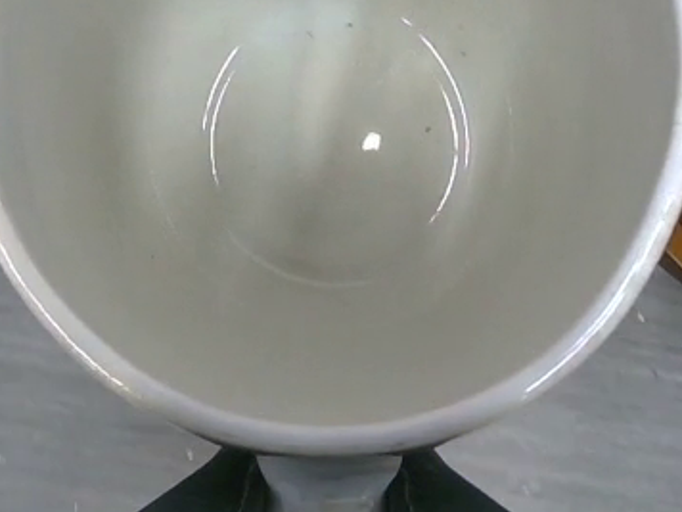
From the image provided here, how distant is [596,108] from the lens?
0.340 feet

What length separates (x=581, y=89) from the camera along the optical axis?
0.11 m

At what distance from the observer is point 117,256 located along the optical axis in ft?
0.35

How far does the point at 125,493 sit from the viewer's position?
24.0 centimetres

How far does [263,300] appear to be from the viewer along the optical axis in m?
0.13

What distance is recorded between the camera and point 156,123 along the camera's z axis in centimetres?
12.5

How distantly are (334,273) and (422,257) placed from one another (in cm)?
1.7

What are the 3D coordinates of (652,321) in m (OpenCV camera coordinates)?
(0.110, 0.023, 0.265)

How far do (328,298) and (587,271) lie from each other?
2.05 inches

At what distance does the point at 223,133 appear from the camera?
0.14 metres

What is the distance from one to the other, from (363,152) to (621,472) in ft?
0.58

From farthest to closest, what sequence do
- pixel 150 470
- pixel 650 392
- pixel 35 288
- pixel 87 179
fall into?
pixel 650 392
pixel 150 470
pixel 87 179
pixel 35 288

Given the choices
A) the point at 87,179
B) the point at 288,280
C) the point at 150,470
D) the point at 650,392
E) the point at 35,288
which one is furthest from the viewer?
the point at 650,392

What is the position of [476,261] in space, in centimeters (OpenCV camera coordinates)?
(2.1, 0.1, 12.0)

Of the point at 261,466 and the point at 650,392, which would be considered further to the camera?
the point at 650,392

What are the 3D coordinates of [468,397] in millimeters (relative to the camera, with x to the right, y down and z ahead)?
(14, 16, 83)

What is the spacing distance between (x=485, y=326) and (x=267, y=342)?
32mm

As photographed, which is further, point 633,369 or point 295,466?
point 633,369

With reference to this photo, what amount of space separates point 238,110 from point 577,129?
6.1cm

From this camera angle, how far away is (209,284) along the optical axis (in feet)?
0.40

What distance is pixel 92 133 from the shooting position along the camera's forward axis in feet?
0.36

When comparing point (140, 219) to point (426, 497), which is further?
point (140, 219)

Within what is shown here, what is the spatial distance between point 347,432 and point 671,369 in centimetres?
21.6
